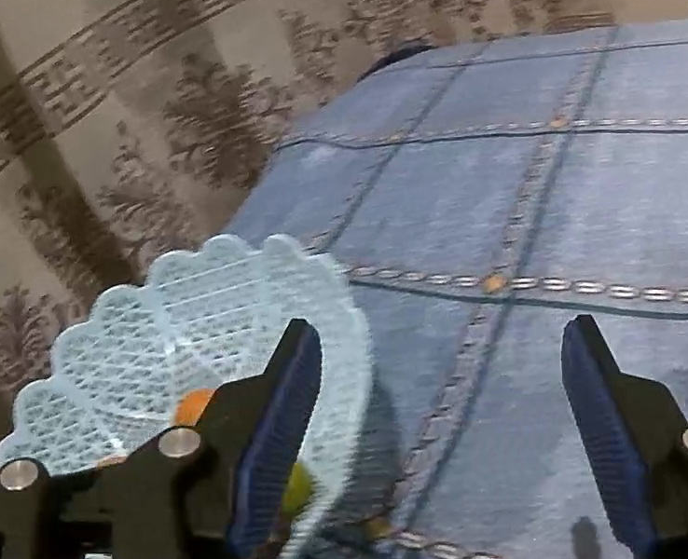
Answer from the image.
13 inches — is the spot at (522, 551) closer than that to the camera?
yes
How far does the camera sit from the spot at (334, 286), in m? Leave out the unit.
0.245
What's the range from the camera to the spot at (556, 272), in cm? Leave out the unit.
25.6
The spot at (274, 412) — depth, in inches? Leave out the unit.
3.7
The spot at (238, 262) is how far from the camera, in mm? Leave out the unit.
302
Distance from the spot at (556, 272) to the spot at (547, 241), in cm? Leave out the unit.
2.2
